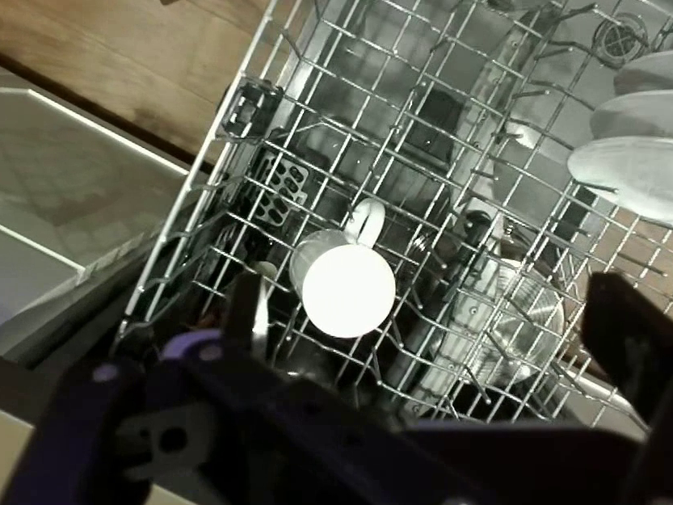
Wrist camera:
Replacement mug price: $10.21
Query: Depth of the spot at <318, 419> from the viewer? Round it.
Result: 9 cm
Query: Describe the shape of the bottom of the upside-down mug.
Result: It is round, like a flat circle.
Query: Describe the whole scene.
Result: A camera looks down into an open dishwasher with metal wire racks. A white mug sits in the middle, and some pale plates stand at the right edge. Dark gripper parts show along the bottom, and a wooden floor is visible beyond the dishwasher.
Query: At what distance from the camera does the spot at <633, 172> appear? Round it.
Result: 50 cm
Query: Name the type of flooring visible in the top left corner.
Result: Brown wooden flooring
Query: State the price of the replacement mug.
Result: $10.21
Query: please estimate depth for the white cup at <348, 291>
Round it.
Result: 52 cm
